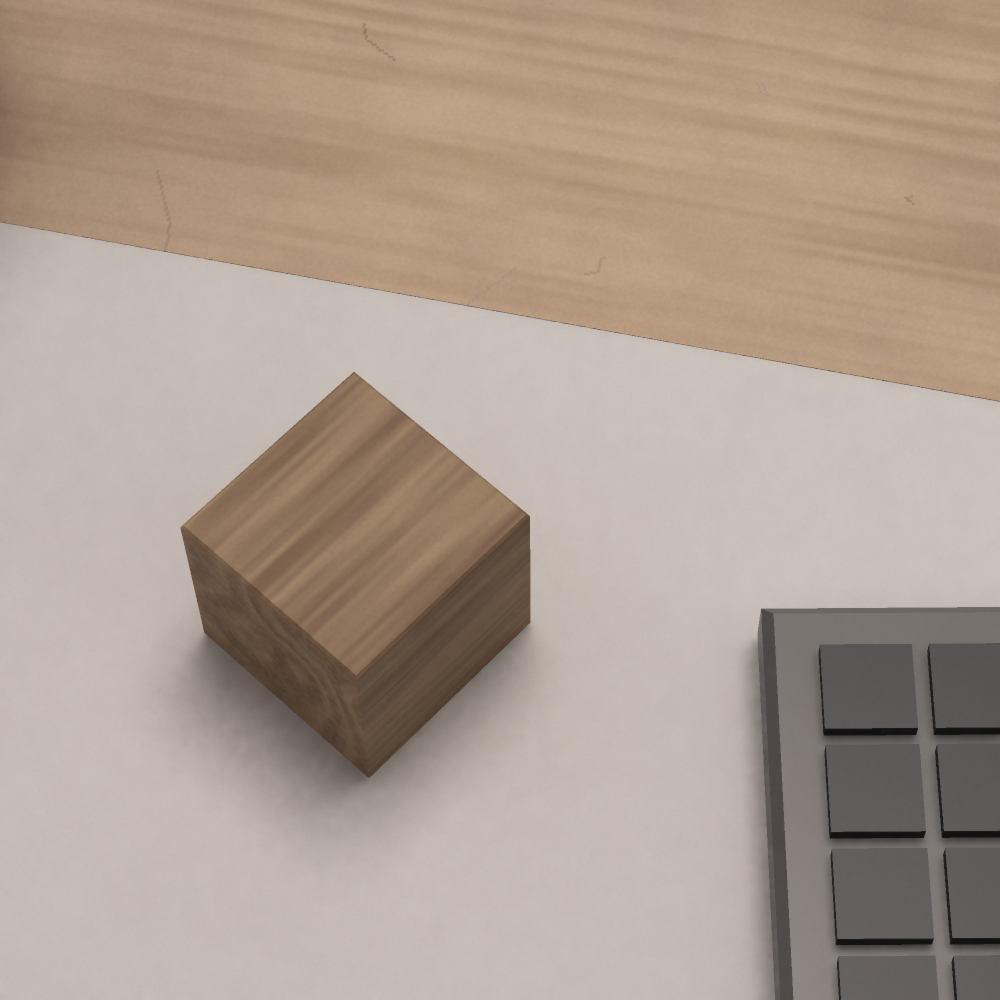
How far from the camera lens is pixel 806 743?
0.510 metres

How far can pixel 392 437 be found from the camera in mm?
508

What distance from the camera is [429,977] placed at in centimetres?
50.6

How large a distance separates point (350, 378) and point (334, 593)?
0.042m

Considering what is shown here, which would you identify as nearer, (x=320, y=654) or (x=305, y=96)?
(x=320, y=654)

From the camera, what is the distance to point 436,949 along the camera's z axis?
0.508 meters

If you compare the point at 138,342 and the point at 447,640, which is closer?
the point at 447,640

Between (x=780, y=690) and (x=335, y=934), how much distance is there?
8.8 centimetres

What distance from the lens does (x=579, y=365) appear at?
56.3 cm

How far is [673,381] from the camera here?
56.1 centimetres

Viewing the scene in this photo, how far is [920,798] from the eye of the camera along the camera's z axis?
0.502 metres

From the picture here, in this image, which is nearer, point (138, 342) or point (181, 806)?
point (181, 806)

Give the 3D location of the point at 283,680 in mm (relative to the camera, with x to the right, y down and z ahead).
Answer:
(-38, 32, 520)

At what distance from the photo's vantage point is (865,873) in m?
0.496

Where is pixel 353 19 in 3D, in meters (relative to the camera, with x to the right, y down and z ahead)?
(-0.030, -0.098, 0.603)

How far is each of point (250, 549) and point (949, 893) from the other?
130mm

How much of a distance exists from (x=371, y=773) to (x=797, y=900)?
79 mm

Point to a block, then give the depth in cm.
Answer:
[361,572], 49.6 cm
